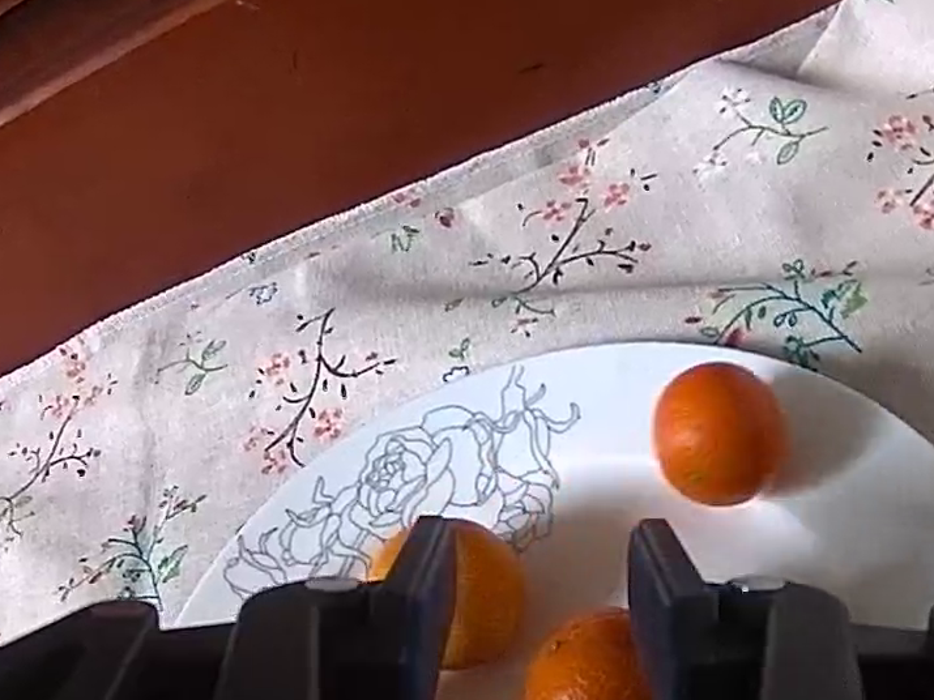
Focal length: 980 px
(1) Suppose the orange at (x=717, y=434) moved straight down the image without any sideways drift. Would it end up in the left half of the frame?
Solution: no
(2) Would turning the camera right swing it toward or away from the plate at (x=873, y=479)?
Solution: toward
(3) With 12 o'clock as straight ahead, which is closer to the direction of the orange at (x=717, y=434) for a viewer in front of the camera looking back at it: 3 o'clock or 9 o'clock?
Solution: 9 o'clock
